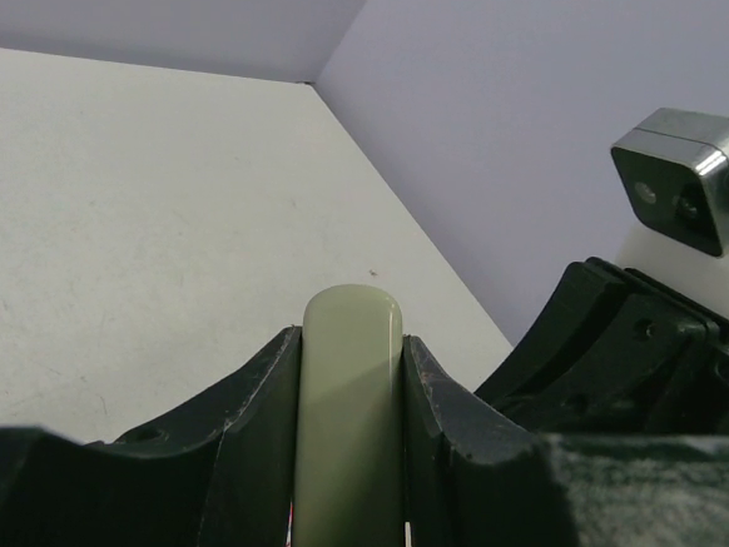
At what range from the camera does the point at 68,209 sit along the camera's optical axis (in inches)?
17.87

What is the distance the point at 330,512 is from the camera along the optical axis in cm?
11.4

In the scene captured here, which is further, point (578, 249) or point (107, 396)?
point (578, 249)

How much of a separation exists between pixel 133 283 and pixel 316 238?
0.823ft

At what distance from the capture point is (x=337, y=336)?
0.131 metres

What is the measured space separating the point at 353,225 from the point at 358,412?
597mm

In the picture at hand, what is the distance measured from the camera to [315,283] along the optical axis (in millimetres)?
589

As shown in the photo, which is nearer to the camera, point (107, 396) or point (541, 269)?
point (107, 396)

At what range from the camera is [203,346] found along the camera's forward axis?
0.451 m

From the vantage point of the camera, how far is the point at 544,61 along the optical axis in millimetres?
693

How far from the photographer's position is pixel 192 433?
7.4 centimetres

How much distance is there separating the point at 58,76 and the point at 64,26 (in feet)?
0.209

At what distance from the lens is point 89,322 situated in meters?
0.402

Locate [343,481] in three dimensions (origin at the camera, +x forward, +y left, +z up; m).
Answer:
(0.116, 0.005, -0.050)

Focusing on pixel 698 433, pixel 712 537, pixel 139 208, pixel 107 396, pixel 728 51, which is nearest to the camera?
pixel 712 537

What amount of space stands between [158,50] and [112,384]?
0.483 metres

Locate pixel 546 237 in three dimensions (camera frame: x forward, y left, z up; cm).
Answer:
(74.1, -27.5, 5.4)

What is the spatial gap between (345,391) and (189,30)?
0.691 metres

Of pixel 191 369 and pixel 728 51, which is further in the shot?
pixel 728 51

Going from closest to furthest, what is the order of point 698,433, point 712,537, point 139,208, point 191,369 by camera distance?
point 712,537 < point 698,433 < point 191,369 < point 139,208

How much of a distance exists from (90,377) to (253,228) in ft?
0.854

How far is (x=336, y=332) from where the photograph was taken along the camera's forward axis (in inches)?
5.16

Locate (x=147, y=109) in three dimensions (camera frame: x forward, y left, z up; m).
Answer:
(0.602, 0.264, 0.199)
